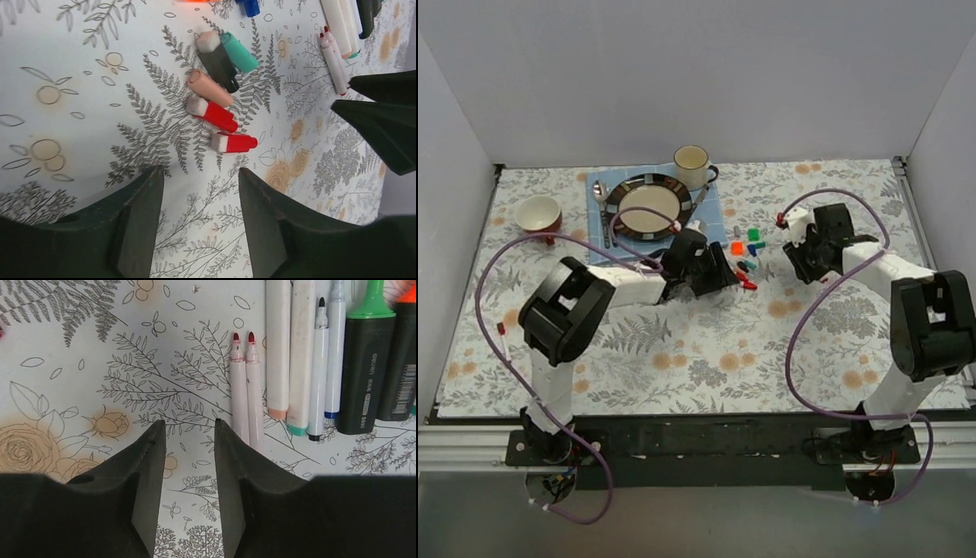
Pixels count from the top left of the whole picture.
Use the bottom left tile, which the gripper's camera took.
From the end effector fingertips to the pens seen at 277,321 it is 7.6 centimetres.
